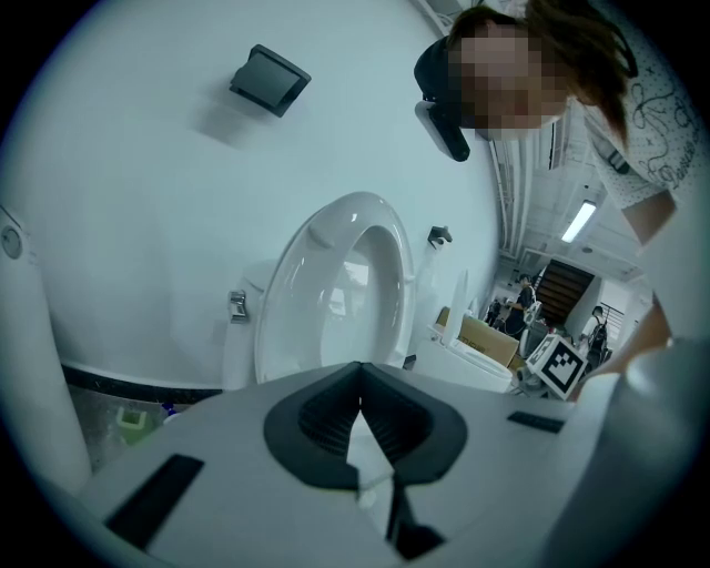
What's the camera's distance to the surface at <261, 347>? About 0.179 metres
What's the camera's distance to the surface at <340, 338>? About 0.318 metres
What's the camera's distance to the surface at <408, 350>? About 1.394 metres
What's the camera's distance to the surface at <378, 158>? About 0.571 metres
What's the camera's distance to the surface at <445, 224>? About 1.091 metres
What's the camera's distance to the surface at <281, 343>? About 0.187 metres
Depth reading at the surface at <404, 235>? About 0.370 metres
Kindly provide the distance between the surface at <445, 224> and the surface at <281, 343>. About 1.266 metres
